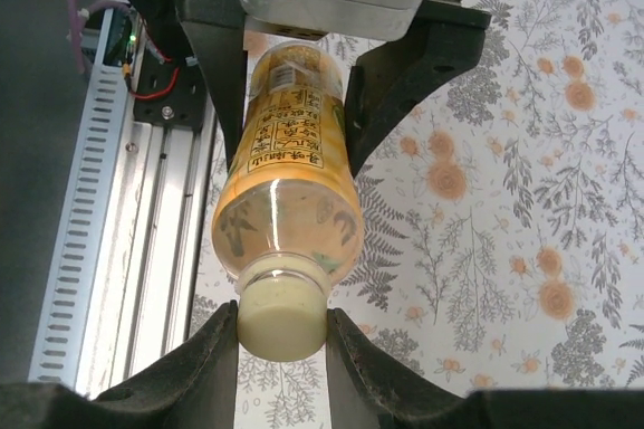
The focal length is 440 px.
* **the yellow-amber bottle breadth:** 5 centimetres
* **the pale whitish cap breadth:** 3 centimetres
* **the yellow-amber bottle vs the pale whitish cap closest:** The pale whitish cap
